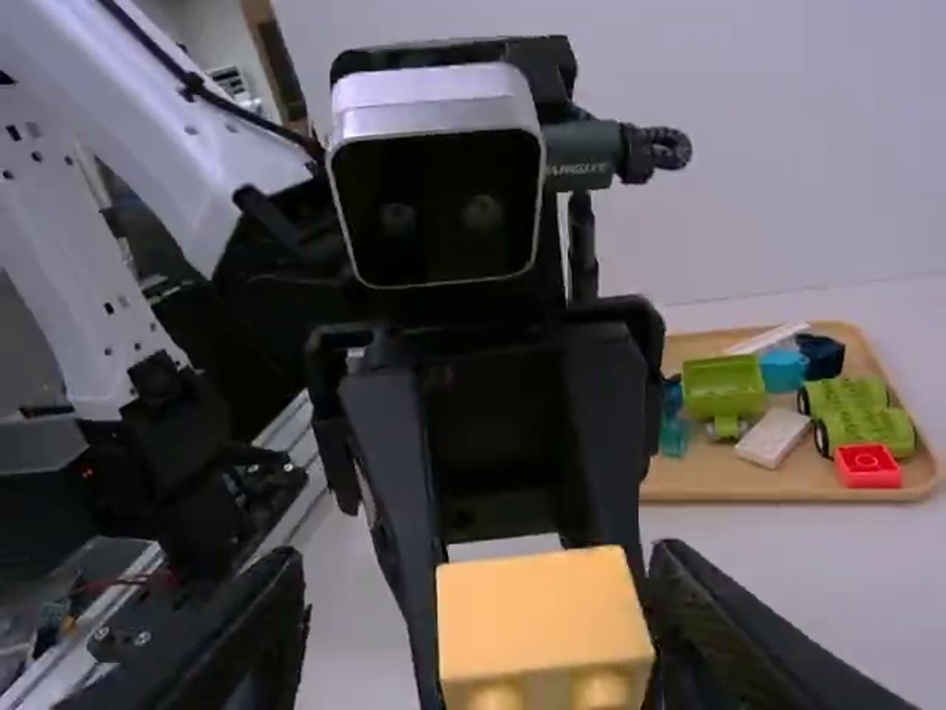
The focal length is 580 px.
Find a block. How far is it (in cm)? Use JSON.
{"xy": [546, 629], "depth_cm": 8.6}
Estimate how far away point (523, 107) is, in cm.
10.8
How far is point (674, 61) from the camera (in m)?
0.636
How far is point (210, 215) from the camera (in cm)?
25.0
